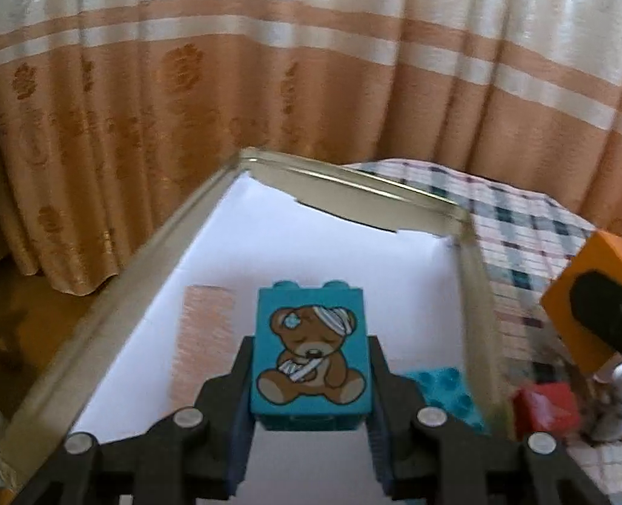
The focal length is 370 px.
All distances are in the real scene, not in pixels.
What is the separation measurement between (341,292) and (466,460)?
0.059 meters

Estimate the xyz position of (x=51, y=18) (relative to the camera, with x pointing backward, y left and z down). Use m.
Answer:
(-0.471, 0.497, -0.451)

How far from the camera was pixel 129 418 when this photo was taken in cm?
15.0

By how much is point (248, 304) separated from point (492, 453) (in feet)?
0.583

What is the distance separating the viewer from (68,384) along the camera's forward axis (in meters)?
0.131

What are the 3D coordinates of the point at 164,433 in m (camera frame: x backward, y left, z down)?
(-0.070, 0.032, 0.040)

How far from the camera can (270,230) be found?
27.9cm

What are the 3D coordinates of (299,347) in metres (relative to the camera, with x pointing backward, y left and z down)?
(-0.097, 0.003, 0.025)

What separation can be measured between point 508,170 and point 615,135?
201 mm

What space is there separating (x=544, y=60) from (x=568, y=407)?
420 millimetres

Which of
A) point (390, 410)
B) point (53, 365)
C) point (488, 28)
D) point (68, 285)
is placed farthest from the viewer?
point (68, 285)

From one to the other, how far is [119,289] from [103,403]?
0.192 ft

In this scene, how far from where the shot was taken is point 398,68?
0.446m

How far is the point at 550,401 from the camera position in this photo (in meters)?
0.169

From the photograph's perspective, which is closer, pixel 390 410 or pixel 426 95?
pixel 390 410

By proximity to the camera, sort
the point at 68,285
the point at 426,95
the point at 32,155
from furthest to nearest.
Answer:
the point at 68,285, the point at 32,155, the point at 426,95

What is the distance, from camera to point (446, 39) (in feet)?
1.294

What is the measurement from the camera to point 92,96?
0.520m

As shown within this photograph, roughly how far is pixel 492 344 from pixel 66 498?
0.646ft

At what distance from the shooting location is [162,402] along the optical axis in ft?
0.530

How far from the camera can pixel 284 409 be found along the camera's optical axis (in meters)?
0.087

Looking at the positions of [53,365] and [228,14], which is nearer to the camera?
[53,365]
